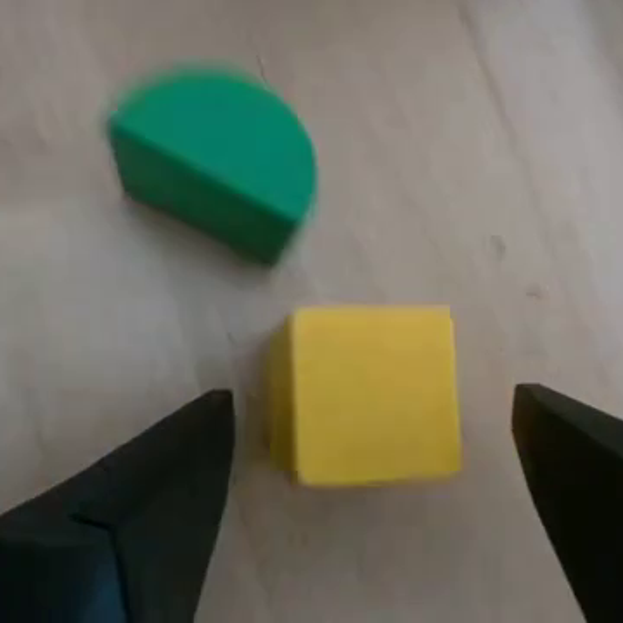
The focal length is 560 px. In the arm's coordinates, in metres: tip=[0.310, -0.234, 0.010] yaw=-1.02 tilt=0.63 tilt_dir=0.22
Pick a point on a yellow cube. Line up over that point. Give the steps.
Yellow cube: at (371, 390)
Spot straight below the gripper: (367, 410)
Offset right in the image ≈ -0.004 m
Offset up in the image ≈ 0.003 m
Image right, in the arm's axes = (cos(yaw), sin(yaw)) = (cos(-1.02), sin(-1.02)) = (0.523, -0.852)
Image up, in the arm's axes = (-sin(yaw), cos(yaw)) = (0.852, 0.523)
Move = offset right × image right + offset up × image up = -0.004 × (0.523, -0.852) + 0.003 × (0.852, 0.523) = (0.000, 0.005) m
Goal = tip + move = (0.310, -0.234) + (0.000, 0.005) = (0.310, -0.229) m
Distance to move = √(0.000² + 0.005²) = 0.005 m
Lined up already (within 0.02 m)? 0.005 < 0.02, so yes
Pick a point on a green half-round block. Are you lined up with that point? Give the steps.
Green half-round block: at (218, 160)
Spot straight below the gripper: (367, 410)
Offset right in the image ≈ -0.031 m
Offset up in the image ≈ 0.041 m
Image right, in the arm's axes = (cos(yaw), sin(yaw)) = (cos(-1.02), sin(-1.02)) = (0.523, -0.852)
Image up, in the arm's axes = (-sin(yaw), cos(yaw)) = (0.852, 0.523)
Move = offset right × image right + offset up × image up = -0.031 × (0.523, -0.852) + 0.041 × (0.852, 0.523) = (0.019, 0.048) m
Goal = tip + move = (0.310, -0.234) + (0.019, 0.048) = (0.329, -0.186) m
Distance to move = √(0.019² + 0.048²) = 0.052 m
Lined up (within 0.02 m)? 0.052 ≥ 0.02, so no
